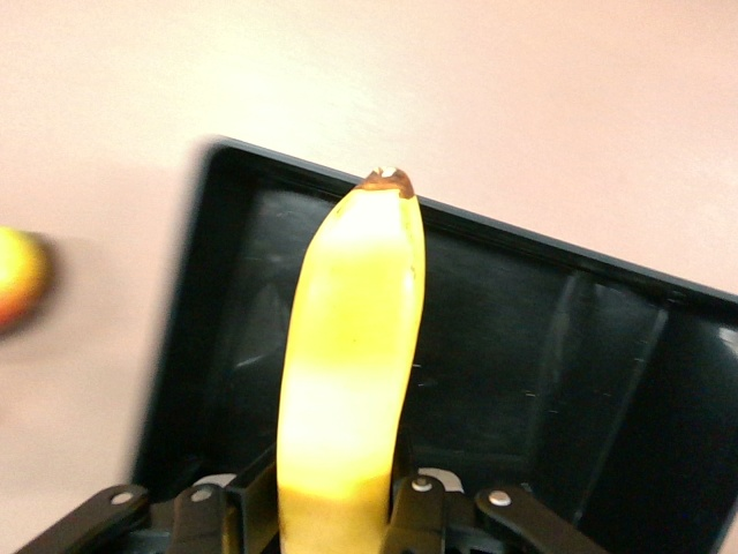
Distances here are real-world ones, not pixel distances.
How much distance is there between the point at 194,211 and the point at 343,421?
0.467 ft

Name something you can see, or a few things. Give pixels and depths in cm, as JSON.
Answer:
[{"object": "banana", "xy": [351, 346], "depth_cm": 11.4}]

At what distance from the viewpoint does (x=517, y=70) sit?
0.292 meters

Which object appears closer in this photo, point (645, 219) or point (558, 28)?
point (558, 28)

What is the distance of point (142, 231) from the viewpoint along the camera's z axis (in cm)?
30.5

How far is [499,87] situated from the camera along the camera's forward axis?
294 mm

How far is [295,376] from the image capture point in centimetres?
11.6

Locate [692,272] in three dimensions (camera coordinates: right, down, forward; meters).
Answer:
(0.233, -0.007, 0.322)

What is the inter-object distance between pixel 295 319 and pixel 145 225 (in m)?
0.235

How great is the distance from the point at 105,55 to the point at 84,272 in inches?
5.66

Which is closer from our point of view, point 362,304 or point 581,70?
point 362,304

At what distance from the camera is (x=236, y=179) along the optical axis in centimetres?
26.2

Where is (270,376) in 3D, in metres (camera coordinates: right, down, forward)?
(-0.075, 0.069, 0.326)

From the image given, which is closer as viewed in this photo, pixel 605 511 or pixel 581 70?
pixel 581 70

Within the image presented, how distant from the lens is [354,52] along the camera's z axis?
0.286 metres

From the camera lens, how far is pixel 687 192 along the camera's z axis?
311 millimetres

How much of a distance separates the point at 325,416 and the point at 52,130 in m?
0.297

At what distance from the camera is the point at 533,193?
308mm
